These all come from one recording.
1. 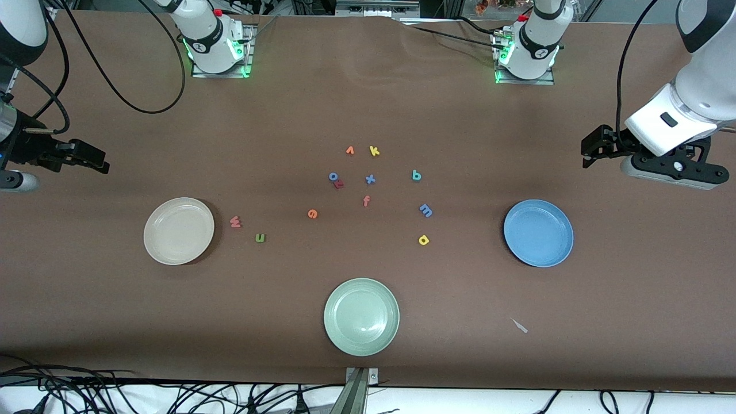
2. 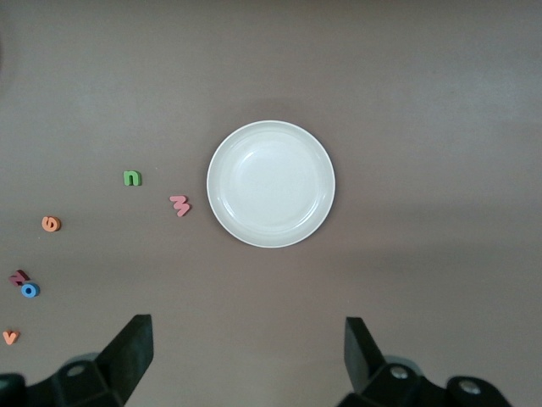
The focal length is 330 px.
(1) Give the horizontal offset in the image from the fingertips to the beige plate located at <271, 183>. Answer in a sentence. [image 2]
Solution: My estimate is 1.2 cm to the right.
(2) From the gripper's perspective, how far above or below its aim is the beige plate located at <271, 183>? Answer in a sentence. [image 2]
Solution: Offset is 5.1 cm up.
